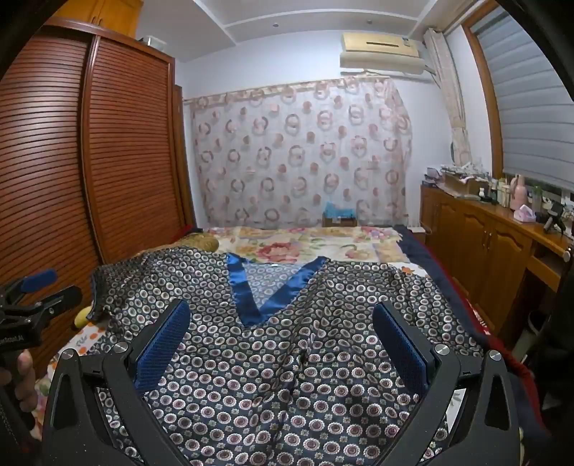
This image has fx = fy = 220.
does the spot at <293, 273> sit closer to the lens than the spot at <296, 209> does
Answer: Yes.
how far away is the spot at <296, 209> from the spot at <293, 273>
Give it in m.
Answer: 1.837 meters.
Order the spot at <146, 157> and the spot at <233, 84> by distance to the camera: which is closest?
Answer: The spot at <146, 157>.
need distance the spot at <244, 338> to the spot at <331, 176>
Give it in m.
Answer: 2.027 meters.
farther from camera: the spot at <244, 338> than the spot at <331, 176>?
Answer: No.
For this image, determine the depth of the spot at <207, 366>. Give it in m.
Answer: 0.241 meters.
